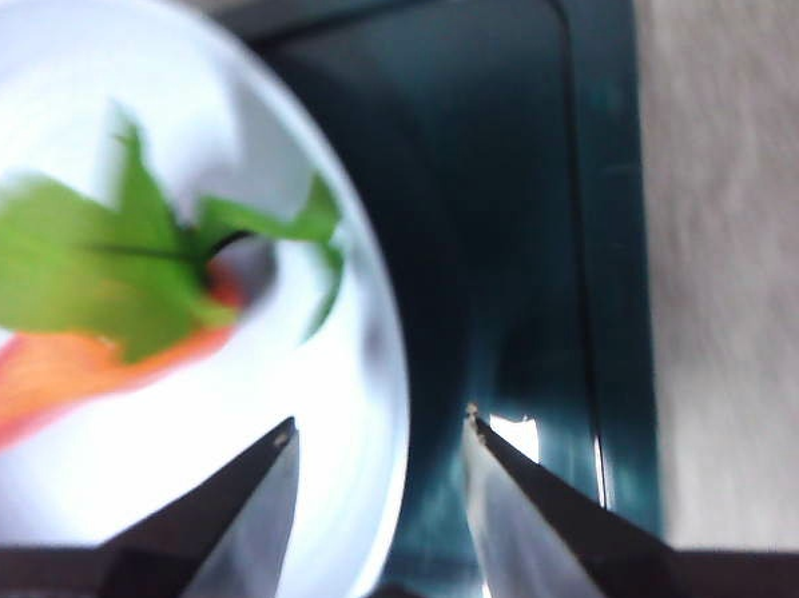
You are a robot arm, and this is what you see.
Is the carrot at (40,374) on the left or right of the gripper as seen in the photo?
left
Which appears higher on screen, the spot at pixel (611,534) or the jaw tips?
the jaw tips
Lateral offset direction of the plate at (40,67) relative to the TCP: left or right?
left
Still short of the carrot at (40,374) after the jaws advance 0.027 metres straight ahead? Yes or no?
yes
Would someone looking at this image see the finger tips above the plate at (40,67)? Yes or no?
no
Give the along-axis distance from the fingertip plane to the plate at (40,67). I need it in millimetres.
90 millimetres
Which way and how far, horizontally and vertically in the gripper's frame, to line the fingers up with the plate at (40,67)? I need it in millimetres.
left 102 millimetres and up 76 millimetres
